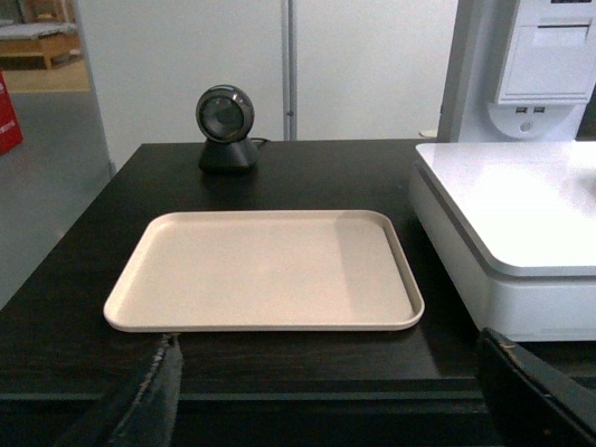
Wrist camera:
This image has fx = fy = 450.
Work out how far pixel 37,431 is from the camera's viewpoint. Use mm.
About 380 mm from the camera.
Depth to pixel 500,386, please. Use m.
Estimated at 0.09 m.
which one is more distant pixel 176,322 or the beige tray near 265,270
The beige tray near 265,270 is further.
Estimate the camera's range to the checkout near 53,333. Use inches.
Roughly 16 in.
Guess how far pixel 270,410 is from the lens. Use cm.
Looks like 36 cm.
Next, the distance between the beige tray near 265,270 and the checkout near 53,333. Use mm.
Just about 215 mm.
